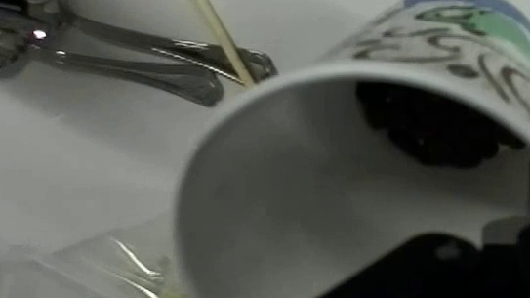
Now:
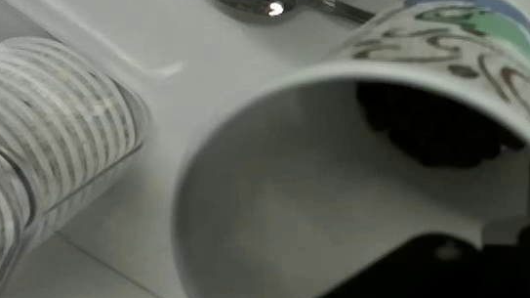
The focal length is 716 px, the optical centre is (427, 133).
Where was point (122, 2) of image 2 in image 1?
out of view
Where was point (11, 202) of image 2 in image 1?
out of view
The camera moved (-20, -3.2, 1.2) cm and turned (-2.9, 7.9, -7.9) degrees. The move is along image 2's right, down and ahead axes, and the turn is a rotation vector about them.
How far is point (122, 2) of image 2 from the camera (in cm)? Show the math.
In image 1: out of view, so can't triangulate
Estimated depth ≈ 35.9 cm
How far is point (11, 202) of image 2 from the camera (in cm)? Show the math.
In image 1: out of view, so can't triangulate
Estimated depth ≈ 29.2 cm
